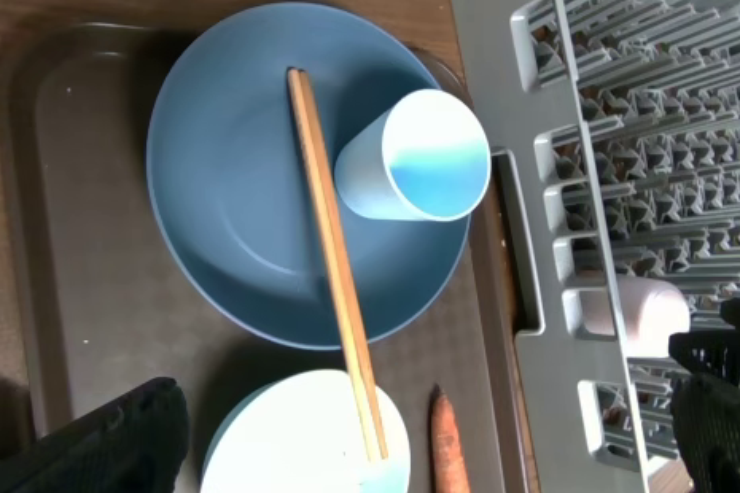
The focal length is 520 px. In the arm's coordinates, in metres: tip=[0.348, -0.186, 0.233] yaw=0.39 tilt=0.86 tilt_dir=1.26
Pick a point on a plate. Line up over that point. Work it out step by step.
Plate: at (226, 180)
Where the gripper would land: (165, 334)
Offset right in the image ≈ 0.025 m
Offset up in the image ≈ 0.089 m
Image right, in the arm's axes = (cos(yaw), sin(yaw)) = (cos(0.39), sin(0.39)) = (0.925, 0.380)
Image up, in the arm's axes = (-sin(yaw), cos(yaw)) = (-0.380, 0.925)
Move = offset right * image right + offset up * image up = 0.025 * (0.925, 0.380) + 0.089 * (-0.380, 0.925) = (-0.011, 0.092) m
Target = tip + move = (0.348, -0.186) + (-0.011, 0.092) = (0.337, -0.094) m
Length of the move = sqrt((-0.011)^2 + 0.092^2) = 0.093 m
Already lined up (within 0.02 m)? 0.093 >= 0.02, so no
